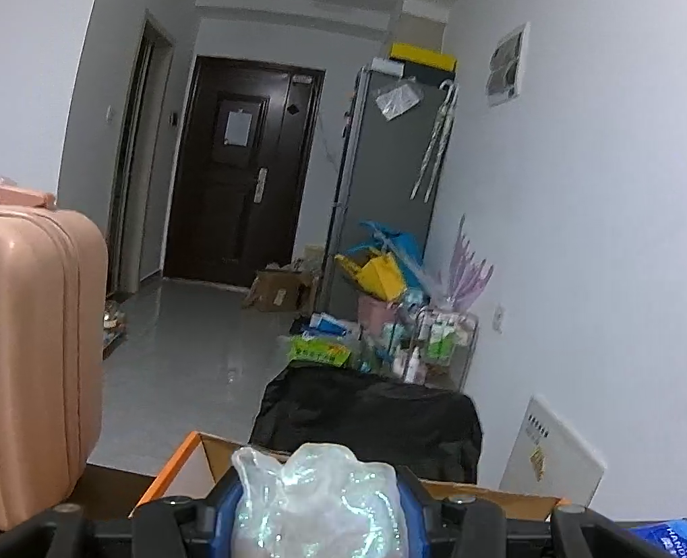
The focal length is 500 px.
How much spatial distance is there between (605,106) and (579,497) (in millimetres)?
1030

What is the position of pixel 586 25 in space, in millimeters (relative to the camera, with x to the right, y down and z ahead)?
(767, -831, 1327)

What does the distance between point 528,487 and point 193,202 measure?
12.946 feet

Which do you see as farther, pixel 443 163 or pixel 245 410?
pixel 443 163

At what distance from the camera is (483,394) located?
172.5 cm

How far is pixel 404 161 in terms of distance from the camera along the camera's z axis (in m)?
2.82

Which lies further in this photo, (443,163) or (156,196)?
(156,196)

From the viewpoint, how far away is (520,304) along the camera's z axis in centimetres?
160.5

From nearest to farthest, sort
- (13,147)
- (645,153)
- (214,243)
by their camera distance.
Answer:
(645,153) < (13,147) < (214,243)

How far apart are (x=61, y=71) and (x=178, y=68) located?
187.8cm

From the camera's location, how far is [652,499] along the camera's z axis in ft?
2.57

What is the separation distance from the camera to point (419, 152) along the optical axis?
282.4 centimetres

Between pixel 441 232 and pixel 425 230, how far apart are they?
0.29 m

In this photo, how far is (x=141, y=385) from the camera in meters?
2.27

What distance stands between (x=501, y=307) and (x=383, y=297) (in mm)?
839

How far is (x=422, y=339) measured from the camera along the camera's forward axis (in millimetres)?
1872

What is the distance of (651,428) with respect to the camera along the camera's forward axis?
0.85 metres

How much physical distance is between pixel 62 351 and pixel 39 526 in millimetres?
258

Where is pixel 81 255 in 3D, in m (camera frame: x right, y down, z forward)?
(-0.181, -0.022, 0.319)

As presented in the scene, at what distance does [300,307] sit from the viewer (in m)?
4.10

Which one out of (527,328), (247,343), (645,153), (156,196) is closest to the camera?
(645,153)

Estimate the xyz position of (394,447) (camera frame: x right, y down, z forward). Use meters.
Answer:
(0.116, 0.370, 1.072)
